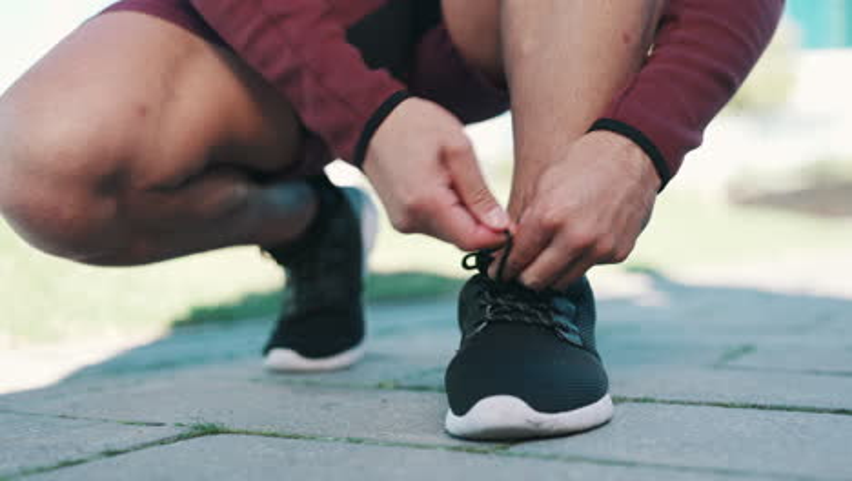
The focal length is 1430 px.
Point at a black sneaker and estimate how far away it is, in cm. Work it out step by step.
Pixel: (324, 285)
Endpoints: (304, 370), (346, 188)
Span in the image = sqrt((346 - 304)**2 + (370 - 188)**2) = 187 px
Physical span ~ 19.1 cm
Depth = focal length * physical span / span in the image = 1430 * 19.1 / 187 = 146.1 cm
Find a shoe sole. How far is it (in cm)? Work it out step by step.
Pixel: (355, 352)
Endpoints: (306, 370), (372, 201)
Span in the image = sqrt((372 - 306)**2 + (370 - 201)**2) = 181 px
Physical span ~ 18.4 cm
Depth = focal length * physical span / span in the image = 1430 * 18.4 / 181 = 145.4 cm
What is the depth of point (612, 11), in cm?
110.3
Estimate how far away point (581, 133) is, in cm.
109.3
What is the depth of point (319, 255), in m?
1.466
